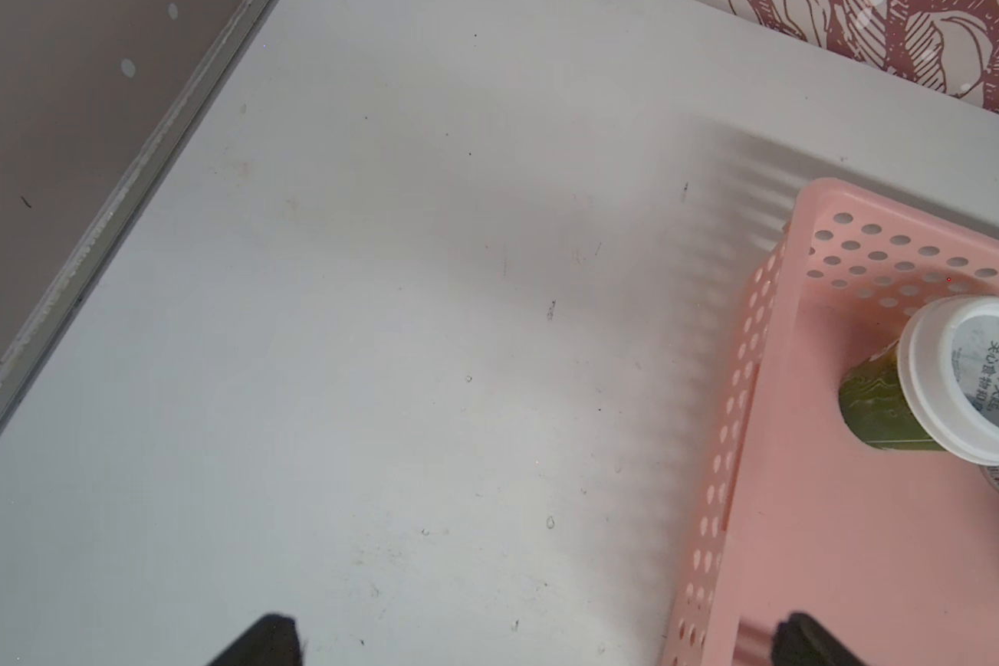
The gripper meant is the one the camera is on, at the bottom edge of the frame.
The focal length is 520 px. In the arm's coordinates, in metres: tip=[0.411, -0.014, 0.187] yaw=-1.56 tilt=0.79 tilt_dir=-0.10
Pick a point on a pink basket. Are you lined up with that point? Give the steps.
Pink basket: at (880, 541)
Going straight down, the gripper lands at: (501, 561)
Error right in the picture ~ 0.204 m
Error up in the picture ~ 0.007 m
Picture right, in the arm's axes = (cos(yaw), sin(yaw)) = (cos(-1.56), sin(-1.56)) = (0.011, -1.000)
Picture up, in the arm's axes = (-sin(yaw), cos(yaw)) = (1.000, 0.011)
Move = error right * picture right + error up * picture up = 0.204 * (0.011, -1.000) + 0.007 * (1.000, 0.011) = (0.009, -0.204) m
New position = tip + move = (0.411, -0.014) + (0.009, -0.204) = (0.420, -0.218) m
Distance to move = sqrt(0.009**2 + (-0.204)**2) = 0.204 m
Lined up (within 0.02 m)? 0.204 >= 0.02, so no
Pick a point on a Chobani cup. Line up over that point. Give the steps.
Chobani cup: at (967, 388)
Going straight down, the gripper lands at: (501, 561)
Error right in the picture ~ 0.203 m
Error up in the picture ~ 0.069 m
Picture right, in the arm's axes = (cos(yaw), sin(yaw)) = (cos(-1.56), sin(-1.56)) = (0.011, -1.000)
Picture up, in the arm's axes = (-sin(yaw), cos(yaw)) = (1.000, 0.011)
Move = error right * picture right + error up * picture up = 0.203 * (0.011, -1.000) + 0.069 * (1.000, 0.011) = (0.071, -0.202) m
New position = tip + move = (0.411, -0.014) + (0.071, -0.202) = (0.482, -0.216) m
Distance to move = sqrt(0.071**2 + (-0.202)**2) = 0.214 m
Lined up before moving (within 0.02 m)? 0.214 >= 0.02, so no
